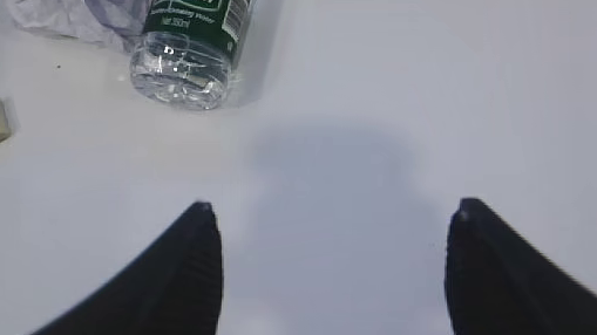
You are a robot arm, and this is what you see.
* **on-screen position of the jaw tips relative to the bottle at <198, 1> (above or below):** below
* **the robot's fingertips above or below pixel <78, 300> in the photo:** above
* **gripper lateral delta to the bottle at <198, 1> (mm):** left by 75
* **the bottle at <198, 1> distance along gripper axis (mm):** 246
